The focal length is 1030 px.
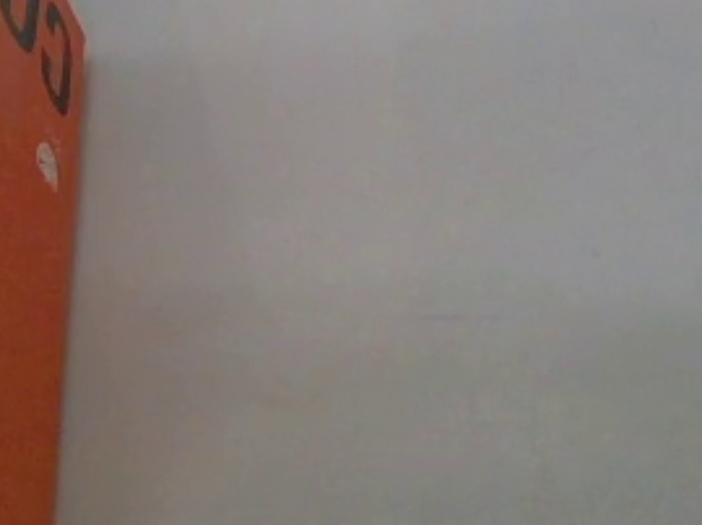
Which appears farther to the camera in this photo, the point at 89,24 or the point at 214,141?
the point at 89,24

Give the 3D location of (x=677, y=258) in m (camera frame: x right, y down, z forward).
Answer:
(0.061, -0.001, 0.194)

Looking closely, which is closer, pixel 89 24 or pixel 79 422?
pixel 79 422

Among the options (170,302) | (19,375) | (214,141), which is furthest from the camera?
(214,141)

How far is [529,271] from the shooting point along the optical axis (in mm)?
195

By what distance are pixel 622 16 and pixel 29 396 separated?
15.1 centimetres

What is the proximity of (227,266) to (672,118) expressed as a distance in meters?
0.10

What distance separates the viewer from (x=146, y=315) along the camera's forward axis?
194 mm

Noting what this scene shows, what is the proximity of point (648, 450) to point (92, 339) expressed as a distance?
0.329 feet

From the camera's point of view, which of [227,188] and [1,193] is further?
[227,188]

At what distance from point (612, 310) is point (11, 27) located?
0.12 meters

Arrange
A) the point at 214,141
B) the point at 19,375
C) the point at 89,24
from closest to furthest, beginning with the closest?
the point at 19,375 → the point at 214,141 → the point at 89,24

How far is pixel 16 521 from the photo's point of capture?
158mm

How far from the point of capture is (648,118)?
0.21 metres

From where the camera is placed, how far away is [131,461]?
0.18 metres

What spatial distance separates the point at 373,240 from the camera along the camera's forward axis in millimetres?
200

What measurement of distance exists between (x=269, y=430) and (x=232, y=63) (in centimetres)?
8.9

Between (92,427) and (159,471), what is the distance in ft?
0.05

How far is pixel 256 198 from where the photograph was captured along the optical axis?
8.17 inches

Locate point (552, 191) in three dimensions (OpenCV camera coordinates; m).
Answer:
(0.040, -0.015, 0.204)

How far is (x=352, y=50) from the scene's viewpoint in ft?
0.75

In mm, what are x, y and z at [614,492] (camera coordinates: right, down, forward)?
(42, 36, 171)

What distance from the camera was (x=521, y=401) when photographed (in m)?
0.18
